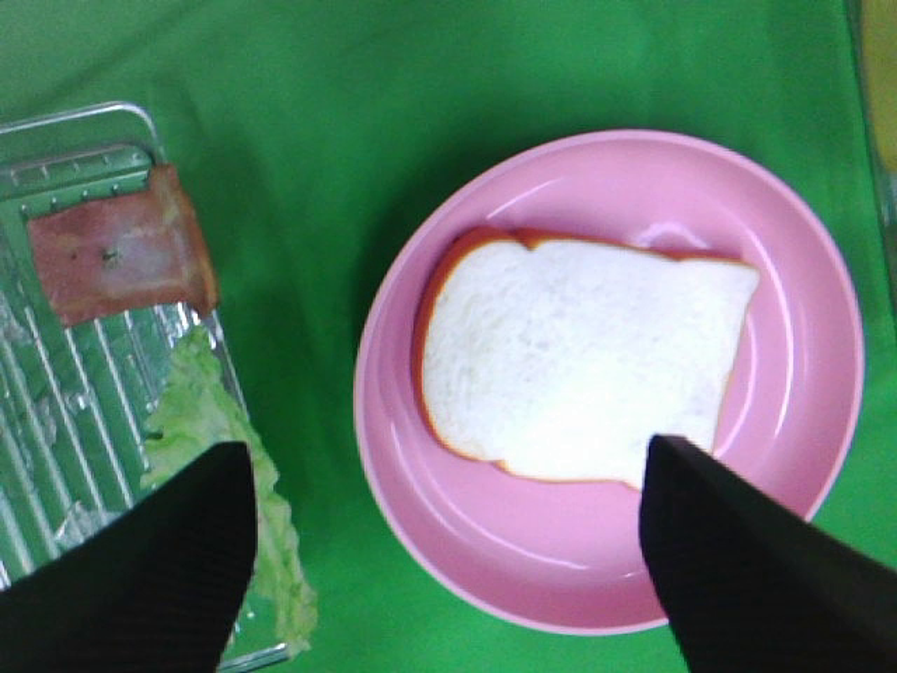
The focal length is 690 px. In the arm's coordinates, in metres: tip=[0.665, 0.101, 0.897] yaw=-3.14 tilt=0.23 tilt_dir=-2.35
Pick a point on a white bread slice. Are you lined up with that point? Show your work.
White bread slice: at (565, 349)
Where the gripper would land: (378, 319)
Error right in the image ≈ 0.074 m
Error up in the image ≈ -0.014 m
Image right, in the arm's axes = (cos(yaw), sin(yaw)) = (cos(-3.14), sin(-3.14)) = (-1.000, -0.002)
Image up, in the arm's axes = (-sin(yaw), cos(yaw)) = (0.002, -1.000)
Move = error right × image right + error up × image up = 0.074 × (-1.000, -0.002) + (-0.014) × (0.002, -1.000) = (-0.074, 0.014) m
Goal = tip + move = (0.665, 0.101) + (-0.074, 0.014) = (0.591, 0.115) m
Distance to move = √((-0.074)² + 0.014²) = 0.075 m
Lined up (within 0.02 m)? 0.075 ≥ 0.02, so no
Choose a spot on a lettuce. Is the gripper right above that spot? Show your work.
Lettuce: at (198, 414)
Where the gripper would land: (378, 319)
Error right in the image ≈ -0.066 m
Error up in the image ≈ -0.040 m
Image right, in the arm's axes = (cos(yaw), sin(yaw)) = (cos(-3.14), sin(-3.14)) = (-1.000, -0.002)
Image up, in the arm's axes = (-sin(yaw), cos(yaw)) = (0.002, -1.000)
Move = error right × image right + error up × image up = -0.066 × (-1.000, -0.002) + (-0.040) × (0.002, -1.000) = (0.066, 0.040) m
Goal = tip + move = (0.665, 0.101) + (0.066, 0.040) = (0.731, 0.141) m
Distance to move = √(0.066² + 0.040²) = 0.077 m
Lined up (within 0.02 m)? 0.077 ≥ 0.02, so no
